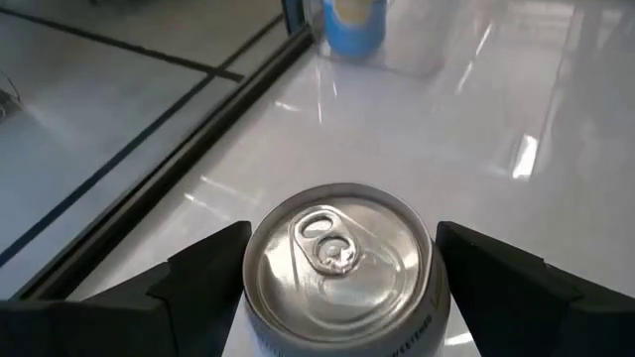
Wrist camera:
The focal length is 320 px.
Q1. Alignment to the blue-and-white lemon soda can @ (353, 16), two components please: lateral and vertical. Answer in a sentence.
A1. Move 0.023 meters to the right and 0.102 meters up.

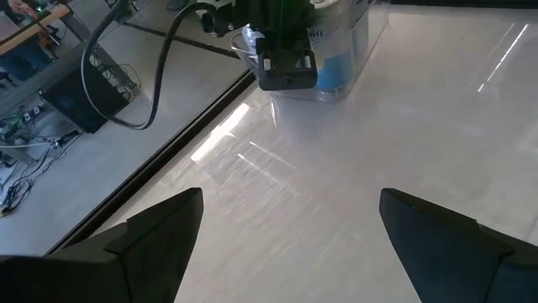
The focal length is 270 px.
Q2. Alignment to the can @ (329, 33), two components please: lateral and vertical. Answer in a sentence.
A2. Move 0.056 meters to the right and 0.079 meters up.

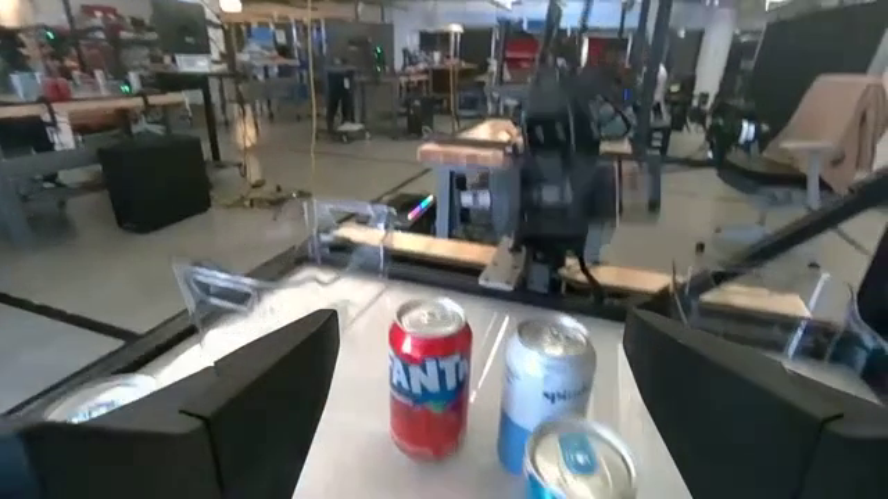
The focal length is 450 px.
Q3. Alignment to the red can @ (430, 333), two components please: lateral and vertical. Answer in a sentence.
A3. Move 0.023 meters to the left and 0.113 meters down.

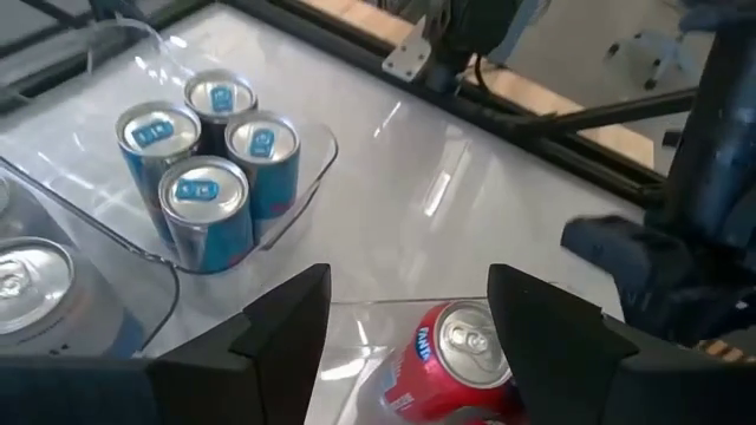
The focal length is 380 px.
Q4. Alignment to the silver can @ (219, 95), two components please: lateral and vertical. Answer in a sentence.
A4. Move 0.117 meters to the left and 0.045 meters up.

